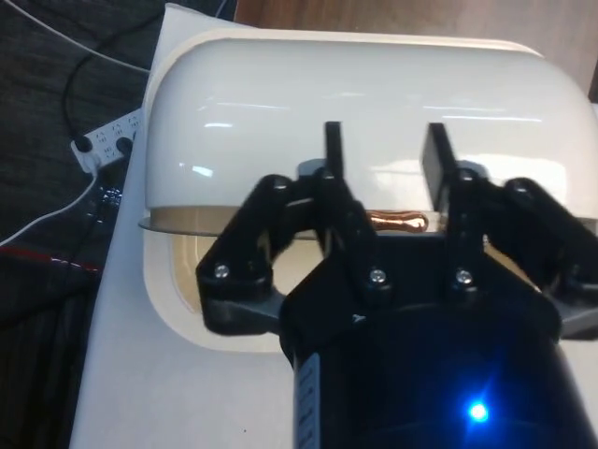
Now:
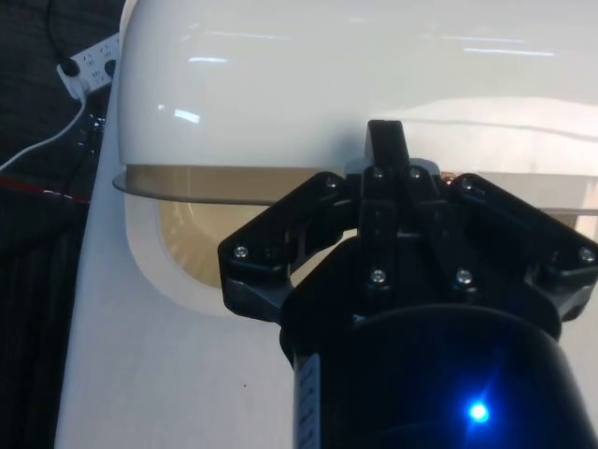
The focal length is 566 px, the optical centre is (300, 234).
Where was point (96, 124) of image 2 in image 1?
[105, 196]
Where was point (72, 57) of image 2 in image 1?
[86, 135]
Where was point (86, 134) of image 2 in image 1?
[95, 205]
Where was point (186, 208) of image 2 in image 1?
[193, 256]
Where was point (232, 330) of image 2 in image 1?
[233, 375]
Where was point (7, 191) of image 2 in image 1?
[16, 259]
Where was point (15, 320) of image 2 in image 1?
[17, 386]
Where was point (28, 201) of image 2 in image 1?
[36, 269]
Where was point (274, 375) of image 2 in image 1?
[273, 419]
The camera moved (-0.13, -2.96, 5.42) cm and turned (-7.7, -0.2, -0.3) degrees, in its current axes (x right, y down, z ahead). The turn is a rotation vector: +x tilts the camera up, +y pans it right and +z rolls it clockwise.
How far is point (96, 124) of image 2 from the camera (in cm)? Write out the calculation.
In image 1: (105, 196)
Lens distortion: small
With the camera's turn undone = (105, 196) rotated by (7.7, 0.2, 0.3) degrees = (104, 117)
Disparity in x = 104 − 96 = 8 px, too small to triangulate
Depth by eye ≈ 131.2 cm
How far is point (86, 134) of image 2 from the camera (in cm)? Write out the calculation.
In image 1: (95, 205)
Lens distortion: small
With the camera's turn undone = (95, 205) rotated by (7.7, 0.2, 0.3) degrees = (94, 127)
Disparity in x = 94 − 86 = 8 px, too small to triangulate
Depth by eye ≈ 132.3 cm
